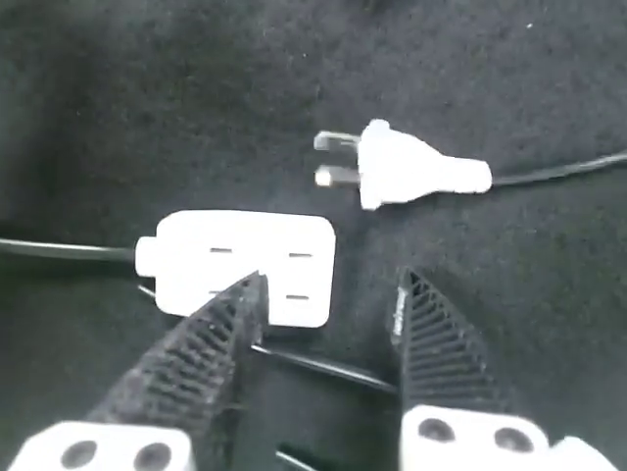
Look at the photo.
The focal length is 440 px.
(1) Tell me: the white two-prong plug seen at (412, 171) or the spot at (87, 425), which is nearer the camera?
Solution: the spot at (87, 425)
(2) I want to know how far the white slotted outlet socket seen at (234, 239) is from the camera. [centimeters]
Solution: 13.6 centimeters
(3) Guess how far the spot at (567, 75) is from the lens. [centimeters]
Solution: 13.6 centimeters
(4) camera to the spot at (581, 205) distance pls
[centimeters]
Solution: 13.9 centimeters
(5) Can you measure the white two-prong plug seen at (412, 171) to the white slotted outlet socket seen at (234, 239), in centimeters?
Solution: 5.7 centimeters
